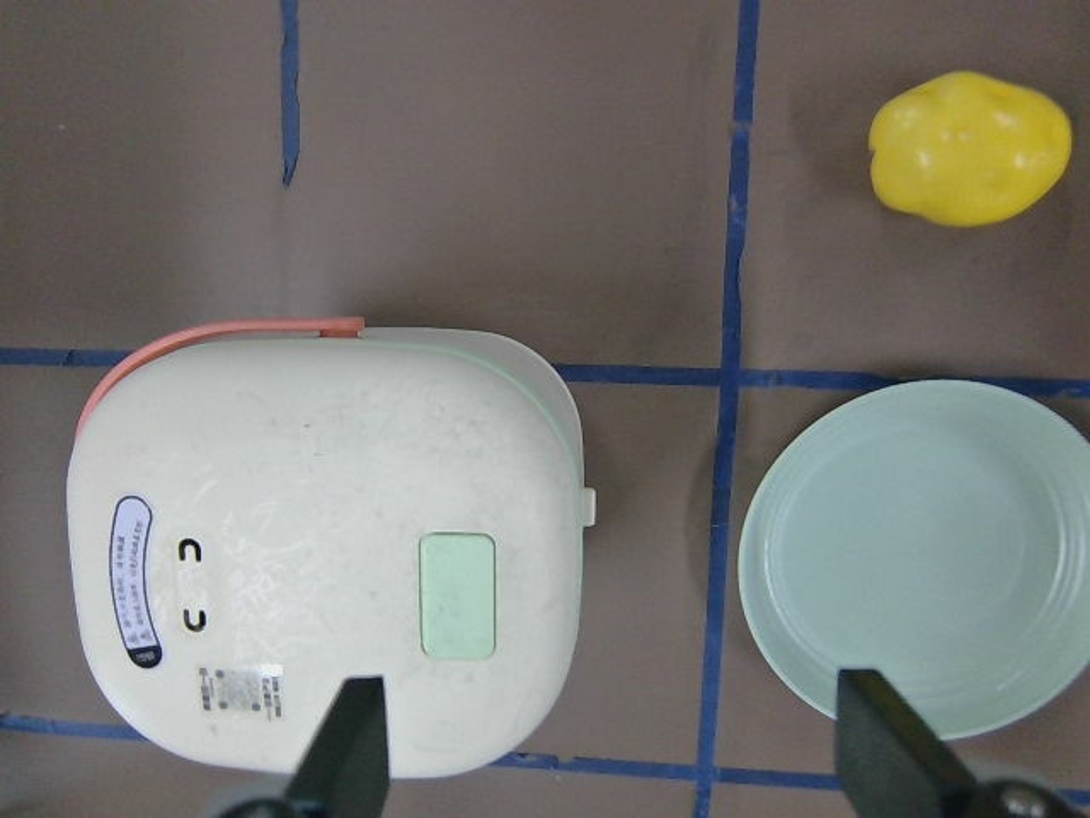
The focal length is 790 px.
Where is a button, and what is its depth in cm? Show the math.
Position in the image: (455, 561)
Edge pixels: (457, 534), (457, 658)
Span in the image = 658 - 534 = 124 px
True span ≈ 4.5 cm
Depth = focal length * true span / span in the image = 790 * 4.5 / 124 = 28.7 cm
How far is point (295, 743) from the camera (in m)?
0.28
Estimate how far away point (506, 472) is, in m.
0.27
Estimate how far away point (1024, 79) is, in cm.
39.8
